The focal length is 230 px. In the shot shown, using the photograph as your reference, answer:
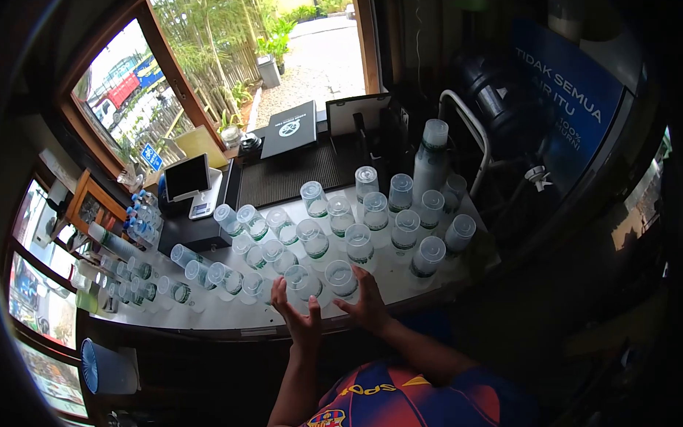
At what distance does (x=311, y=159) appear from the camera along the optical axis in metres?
0.856

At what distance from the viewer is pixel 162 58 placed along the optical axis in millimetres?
491

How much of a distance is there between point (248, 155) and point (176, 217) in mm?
421

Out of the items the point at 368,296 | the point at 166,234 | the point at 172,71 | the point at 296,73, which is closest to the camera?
the point at 368,296

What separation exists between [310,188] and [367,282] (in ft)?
0.877

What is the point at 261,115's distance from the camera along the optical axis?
319.5 cm

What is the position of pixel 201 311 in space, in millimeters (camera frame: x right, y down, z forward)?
(-469, 336, 601)

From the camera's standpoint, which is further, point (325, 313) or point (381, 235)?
point (381, 235)

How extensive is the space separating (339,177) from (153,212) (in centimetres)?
79.8

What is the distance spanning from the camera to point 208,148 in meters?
0.730

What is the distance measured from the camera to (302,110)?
0.957 meters

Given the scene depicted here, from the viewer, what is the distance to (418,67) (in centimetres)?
64.2

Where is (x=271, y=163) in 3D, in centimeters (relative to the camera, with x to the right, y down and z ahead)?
(-28.6, -20.7, 87.9)

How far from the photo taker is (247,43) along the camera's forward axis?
10.379ft

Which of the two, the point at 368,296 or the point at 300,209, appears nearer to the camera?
the point at 368,296

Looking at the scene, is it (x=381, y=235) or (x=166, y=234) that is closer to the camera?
(x=381, y=235)

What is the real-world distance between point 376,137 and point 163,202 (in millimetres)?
897

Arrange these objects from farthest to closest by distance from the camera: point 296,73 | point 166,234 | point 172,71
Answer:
1. point 296,73
2. point 166,234
3. point 172,71

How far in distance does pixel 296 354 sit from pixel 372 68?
932mm

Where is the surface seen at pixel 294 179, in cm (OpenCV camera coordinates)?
(-17.9, -12.9, 84.3)

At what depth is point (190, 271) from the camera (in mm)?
493

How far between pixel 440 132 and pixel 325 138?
536mm

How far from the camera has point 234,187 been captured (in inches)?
32.92
